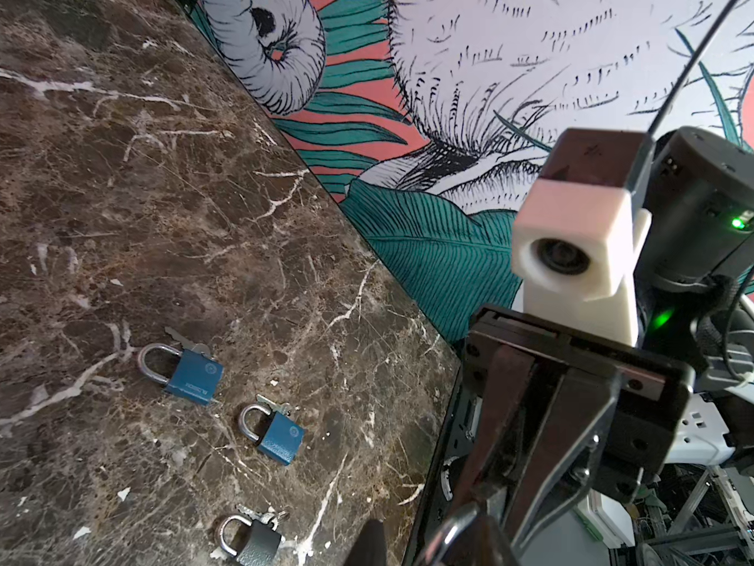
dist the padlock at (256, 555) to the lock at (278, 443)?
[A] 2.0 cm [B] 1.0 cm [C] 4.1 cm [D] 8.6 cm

[D]

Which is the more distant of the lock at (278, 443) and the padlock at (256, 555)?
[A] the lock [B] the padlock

[A]

